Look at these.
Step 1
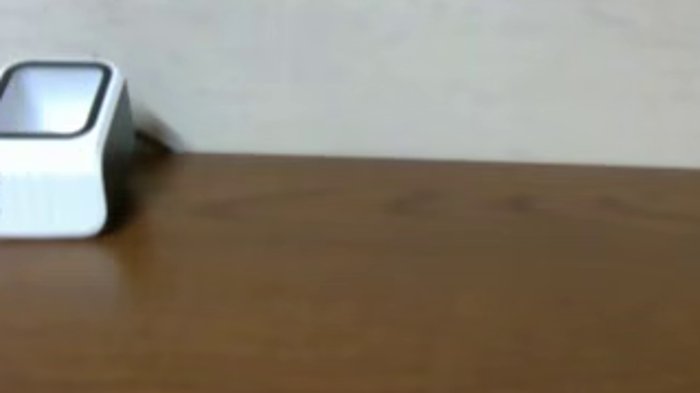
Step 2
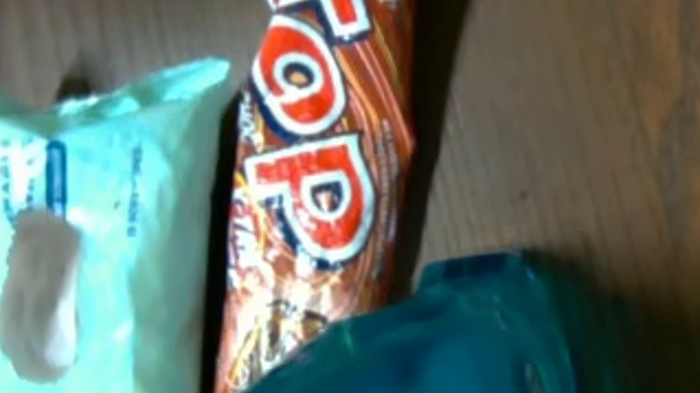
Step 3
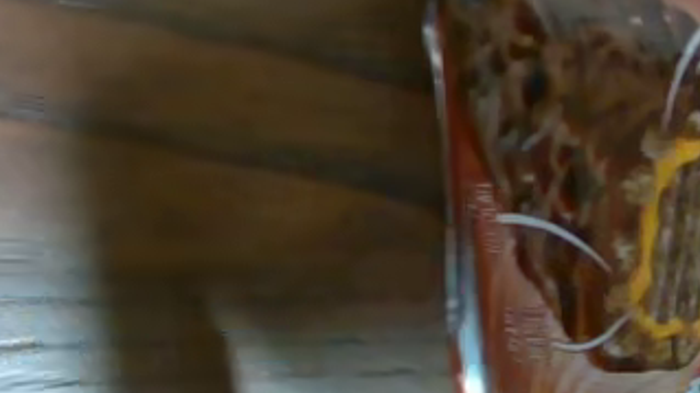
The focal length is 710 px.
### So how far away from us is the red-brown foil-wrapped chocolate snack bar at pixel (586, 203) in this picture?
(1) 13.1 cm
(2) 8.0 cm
(2) 8.0 cm

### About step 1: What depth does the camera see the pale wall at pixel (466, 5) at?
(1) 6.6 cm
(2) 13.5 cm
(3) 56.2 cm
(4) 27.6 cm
(3) 56.2 cm

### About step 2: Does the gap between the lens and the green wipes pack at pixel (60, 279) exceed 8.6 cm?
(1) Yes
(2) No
(1) Yes

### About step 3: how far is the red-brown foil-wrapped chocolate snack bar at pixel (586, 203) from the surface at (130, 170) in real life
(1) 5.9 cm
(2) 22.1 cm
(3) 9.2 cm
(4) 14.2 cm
(1) 5.9 cm

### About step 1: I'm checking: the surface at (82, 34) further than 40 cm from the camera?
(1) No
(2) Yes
(2) Yes

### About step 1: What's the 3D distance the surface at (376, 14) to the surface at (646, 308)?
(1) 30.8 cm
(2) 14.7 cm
(1) 30.8 cm

